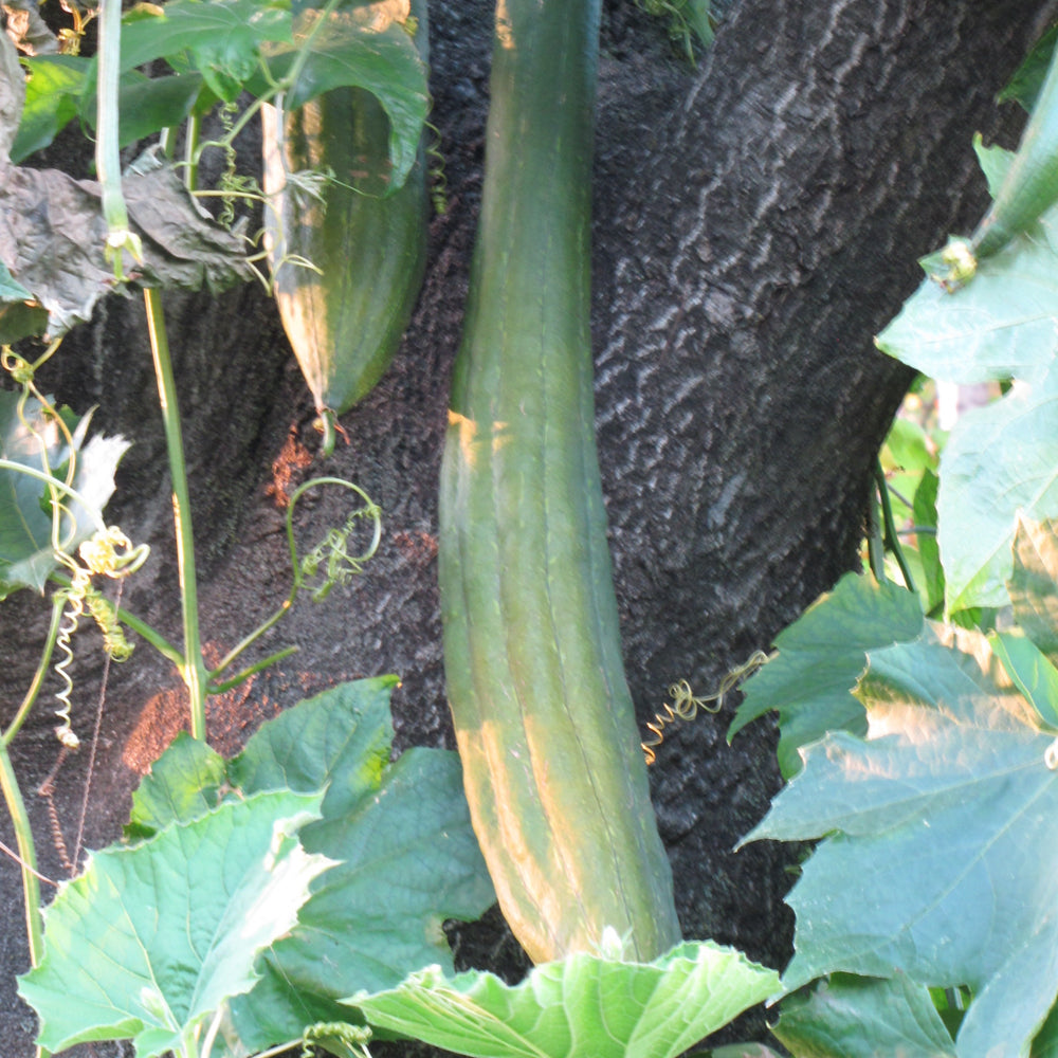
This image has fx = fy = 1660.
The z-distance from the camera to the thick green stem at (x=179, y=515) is 89.7 cm.
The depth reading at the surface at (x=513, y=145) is 92.9 cm.
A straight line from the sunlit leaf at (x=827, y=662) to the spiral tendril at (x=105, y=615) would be 39.3 cm long.
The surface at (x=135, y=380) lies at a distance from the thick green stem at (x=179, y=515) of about 14.1 cm.
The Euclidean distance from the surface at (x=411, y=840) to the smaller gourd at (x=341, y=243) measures 32.0 cm.
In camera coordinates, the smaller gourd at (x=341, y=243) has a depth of 89.7 cm.
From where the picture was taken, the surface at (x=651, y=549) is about 96.1 cm away.
